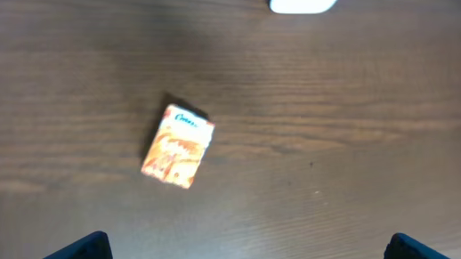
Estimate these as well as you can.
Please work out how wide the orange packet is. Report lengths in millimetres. 50
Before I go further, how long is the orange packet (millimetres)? 75
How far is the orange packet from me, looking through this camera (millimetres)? 292
